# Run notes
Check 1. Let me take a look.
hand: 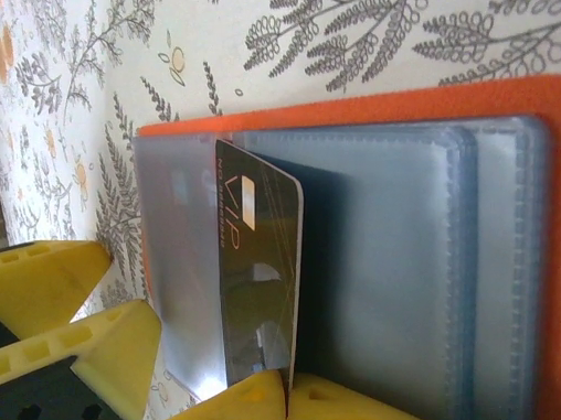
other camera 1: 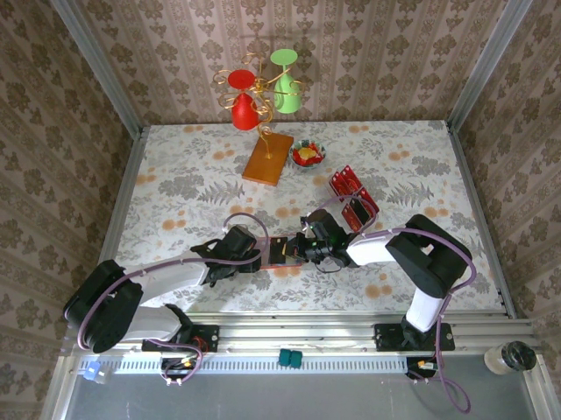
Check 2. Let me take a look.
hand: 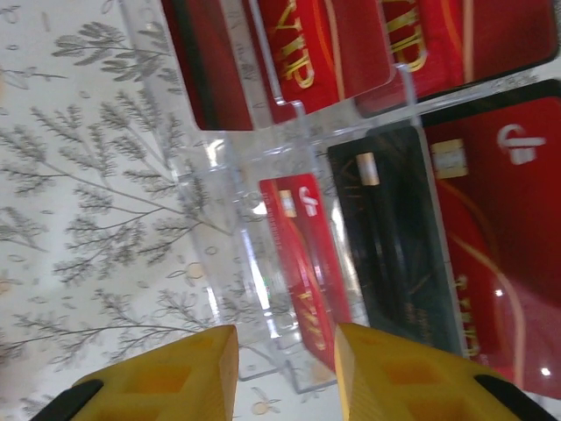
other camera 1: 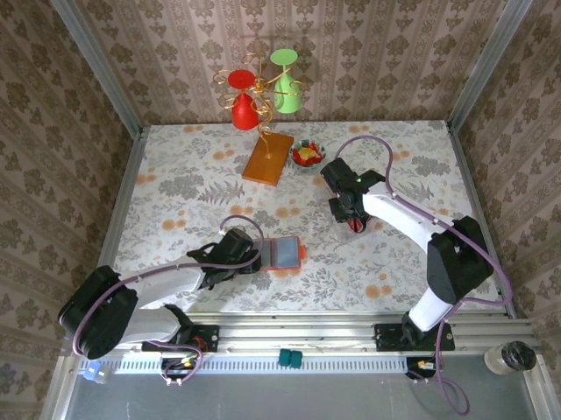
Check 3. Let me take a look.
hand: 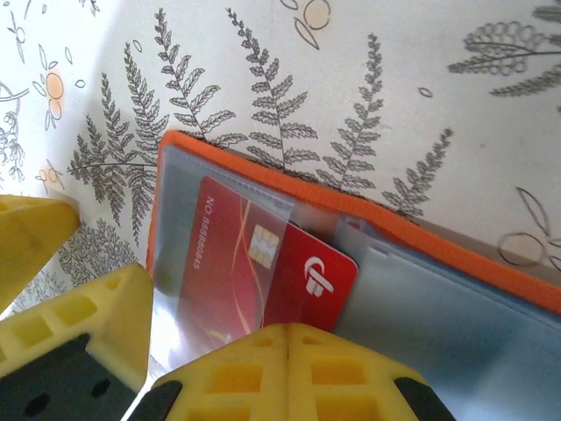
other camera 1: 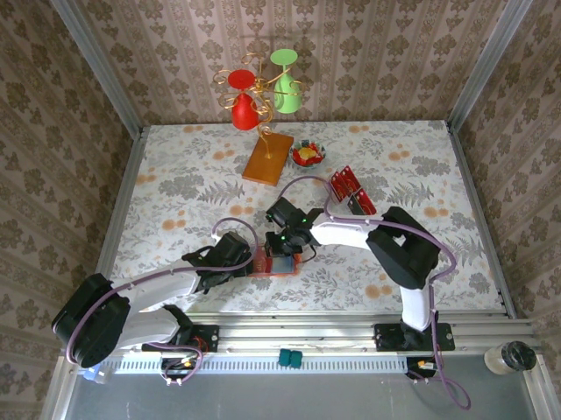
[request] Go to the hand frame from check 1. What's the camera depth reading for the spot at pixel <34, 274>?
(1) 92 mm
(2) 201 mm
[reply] 2
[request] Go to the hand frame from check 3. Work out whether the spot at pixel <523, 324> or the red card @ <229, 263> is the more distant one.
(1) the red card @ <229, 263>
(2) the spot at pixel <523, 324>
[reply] 1
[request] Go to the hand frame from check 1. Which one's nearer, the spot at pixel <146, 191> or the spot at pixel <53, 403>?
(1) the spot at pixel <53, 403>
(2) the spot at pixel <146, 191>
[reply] 1
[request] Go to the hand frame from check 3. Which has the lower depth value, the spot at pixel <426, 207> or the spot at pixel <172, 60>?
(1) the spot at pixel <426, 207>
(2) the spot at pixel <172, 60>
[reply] 1
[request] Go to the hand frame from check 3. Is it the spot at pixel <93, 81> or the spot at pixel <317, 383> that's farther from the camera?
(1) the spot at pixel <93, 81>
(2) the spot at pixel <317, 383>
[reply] 1
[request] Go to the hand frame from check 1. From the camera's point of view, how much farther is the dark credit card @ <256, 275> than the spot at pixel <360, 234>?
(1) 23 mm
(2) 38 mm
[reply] 1
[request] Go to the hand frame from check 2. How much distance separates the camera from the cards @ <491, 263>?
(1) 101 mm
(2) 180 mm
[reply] 1
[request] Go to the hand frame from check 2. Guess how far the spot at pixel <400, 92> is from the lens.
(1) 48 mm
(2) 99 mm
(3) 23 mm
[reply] 2
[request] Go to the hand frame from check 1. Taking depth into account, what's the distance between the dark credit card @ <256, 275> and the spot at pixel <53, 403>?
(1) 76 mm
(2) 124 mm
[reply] 1
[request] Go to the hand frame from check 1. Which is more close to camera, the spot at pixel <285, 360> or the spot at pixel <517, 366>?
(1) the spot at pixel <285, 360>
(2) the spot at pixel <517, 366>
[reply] 2
